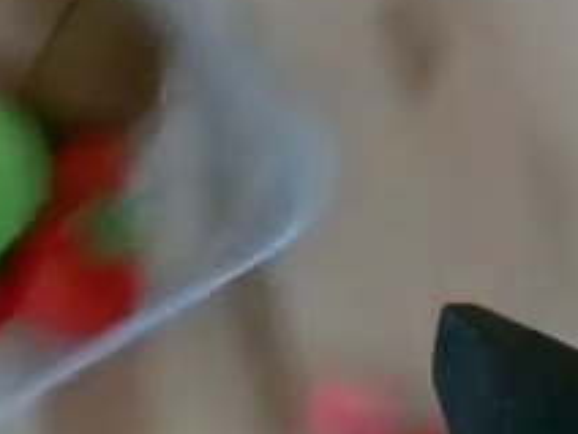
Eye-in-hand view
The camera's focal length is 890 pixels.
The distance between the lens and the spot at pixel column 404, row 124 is 30.6 cm.
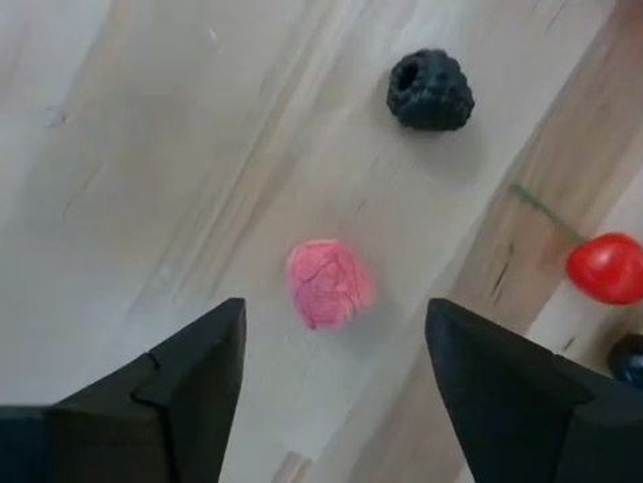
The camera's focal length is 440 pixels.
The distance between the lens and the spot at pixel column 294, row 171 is 13.9 cm.
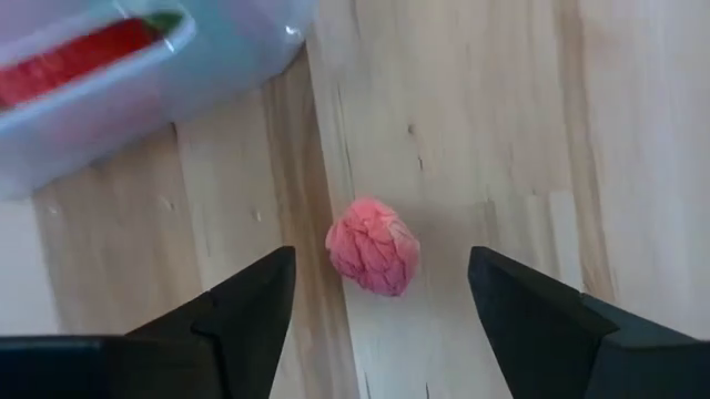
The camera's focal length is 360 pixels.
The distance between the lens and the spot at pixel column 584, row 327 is 6.3 cm.
